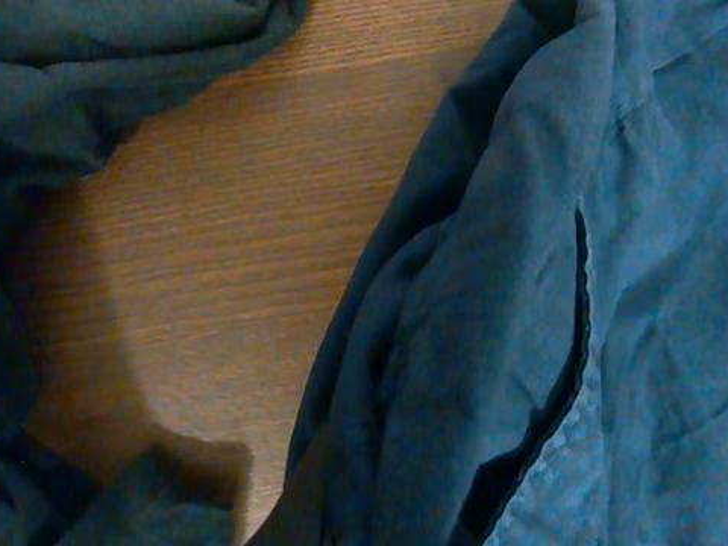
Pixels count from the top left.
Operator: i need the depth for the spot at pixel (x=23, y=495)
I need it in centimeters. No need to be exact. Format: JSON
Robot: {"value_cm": 19}
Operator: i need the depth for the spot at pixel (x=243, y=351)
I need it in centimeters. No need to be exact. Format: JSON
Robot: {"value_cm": 22}
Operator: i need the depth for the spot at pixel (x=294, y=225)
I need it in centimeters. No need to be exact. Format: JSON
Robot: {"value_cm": 22}
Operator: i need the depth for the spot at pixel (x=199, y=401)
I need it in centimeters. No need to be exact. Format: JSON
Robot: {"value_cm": 21}
